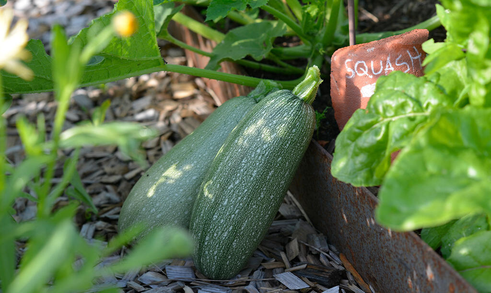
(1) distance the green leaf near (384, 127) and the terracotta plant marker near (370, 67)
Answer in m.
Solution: 0.148
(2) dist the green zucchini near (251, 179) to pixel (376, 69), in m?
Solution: 0.199
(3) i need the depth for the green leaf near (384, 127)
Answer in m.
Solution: 0.685
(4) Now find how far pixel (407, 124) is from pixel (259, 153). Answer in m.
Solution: 0.189
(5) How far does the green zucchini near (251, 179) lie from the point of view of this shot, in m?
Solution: 0.792
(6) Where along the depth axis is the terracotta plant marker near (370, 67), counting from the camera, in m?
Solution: 0.812
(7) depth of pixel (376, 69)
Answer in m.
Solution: 0.811
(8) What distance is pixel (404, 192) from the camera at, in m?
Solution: 0.573
